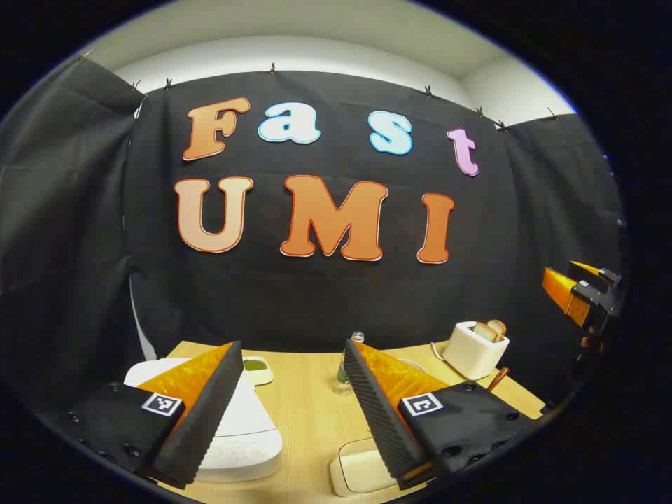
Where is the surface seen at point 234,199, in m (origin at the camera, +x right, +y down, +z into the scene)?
(-0.346, -0.214, 0.702)

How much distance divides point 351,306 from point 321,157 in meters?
0.588

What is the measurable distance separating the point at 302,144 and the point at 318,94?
0.303 metres

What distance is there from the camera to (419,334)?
74.1cm

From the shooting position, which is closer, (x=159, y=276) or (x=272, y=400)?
(x=272, y=400)

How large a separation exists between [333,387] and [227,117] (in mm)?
1141

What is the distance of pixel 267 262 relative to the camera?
2.378ft

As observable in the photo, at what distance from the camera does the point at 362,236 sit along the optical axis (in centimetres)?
72.6

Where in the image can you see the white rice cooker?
[236,434]

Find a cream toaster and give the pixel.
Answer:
(475, 348)

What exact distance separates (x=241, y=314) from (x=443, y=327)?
0.761 meters

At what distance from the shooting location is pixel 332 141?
28.20 inches

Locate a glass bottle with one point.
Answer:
[345, 364]

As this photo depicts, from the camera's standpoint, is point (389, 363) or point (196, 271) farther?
point (196, 271)

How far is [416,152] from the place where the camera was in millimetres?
747

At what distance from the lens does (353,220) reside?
0.721 metres

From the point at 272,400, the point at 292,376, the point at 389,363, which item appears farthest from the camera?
the point at 292,376

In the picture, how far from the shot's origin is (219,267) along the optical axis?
0.716 meters

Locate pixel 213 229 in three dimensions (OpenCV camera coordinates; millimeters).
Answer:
(-431, -96, 707)

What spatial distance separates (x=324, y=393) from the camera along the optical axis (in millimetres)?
480
